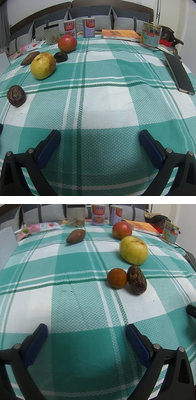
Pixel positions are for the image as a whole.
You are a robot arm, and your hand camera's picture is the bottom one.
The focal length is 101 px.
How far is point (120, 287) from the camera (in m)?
0.14
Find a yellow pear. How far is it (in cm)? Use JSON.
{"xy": [134, 250], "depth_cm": 16.2}
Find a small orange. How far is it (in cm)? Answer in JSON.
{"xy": [117, 278], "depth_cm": 13.4}
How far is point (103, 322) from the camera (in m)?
0.12
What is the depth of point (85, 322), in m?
0.12
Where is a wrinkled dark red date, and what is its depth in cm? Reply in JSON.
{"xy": [137, 280], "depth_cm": 12.1}
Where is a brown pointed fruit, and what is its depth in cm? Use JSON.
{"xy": [76, 236], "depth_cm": 23.4}
